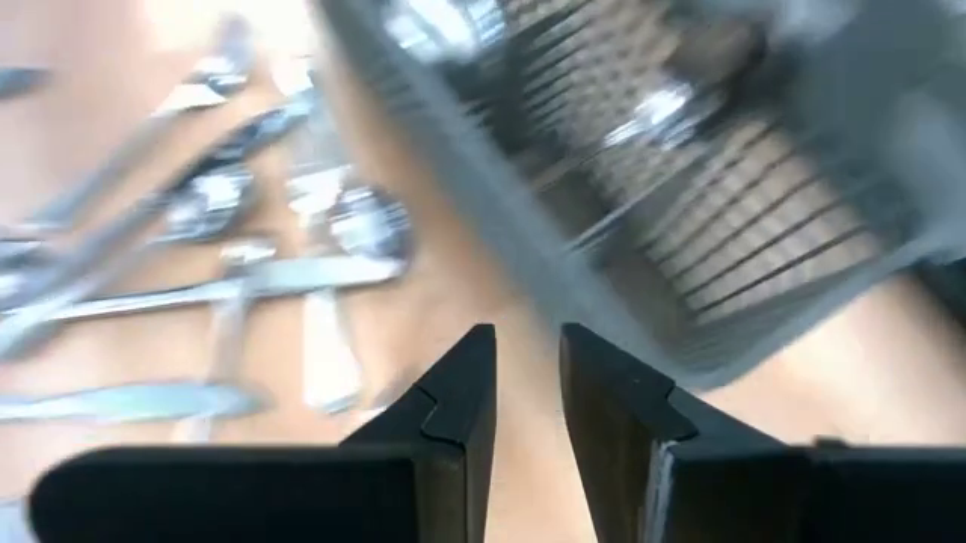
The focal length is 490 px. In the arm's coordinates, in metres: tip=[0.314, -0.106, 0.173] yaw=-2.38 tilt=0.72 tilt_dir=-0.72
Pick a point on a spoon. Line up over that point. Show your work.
Spoon: at (216, 80)
Spot straight below the gripper: (525, 411)
Gap right in the picture ~ -0.218 m
Gap up in the picture ~ 0.230 m
Picture right, in the arm's axes = (cos(yaw), sin(yaw)) = (cos(-2.38), sin(-2.38)) = (-0.724, -0.690)
Picture up, in the arm's axes = (-sin(yaw), cos(yaw)) = (0.690, -0.724)
Move = gap right * picture right + gap up * picture up = -0.218 * (-0.724, -0.690) + 0.230 * (0.690, -0.724) = (0.317, -0.016) m
New position = tip + move = (0.314, -0.106) + (0.317, -0.016) = (0.631, -0.122) m
Distance to move = sqrt(0.317**2 + (-0.016)**2) = 0.317 m
Lined up to begin with (within 0.02 m)? 0.317 >= 0.02, so no
